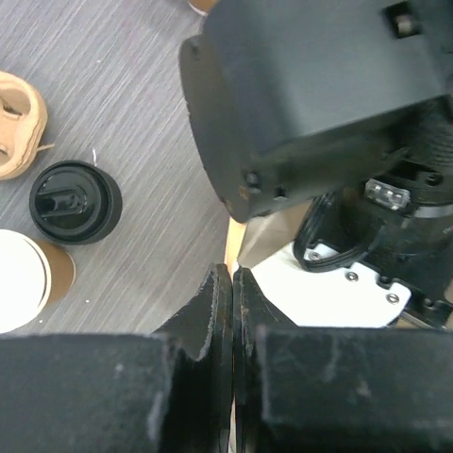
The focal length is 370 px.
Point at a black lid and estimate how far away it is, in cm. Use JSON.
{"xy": [75, 197], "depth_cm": 37.4}
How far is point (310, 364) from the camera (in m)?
0.033
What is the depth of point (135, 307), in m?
0.412
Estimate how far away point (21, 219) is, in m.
0.412
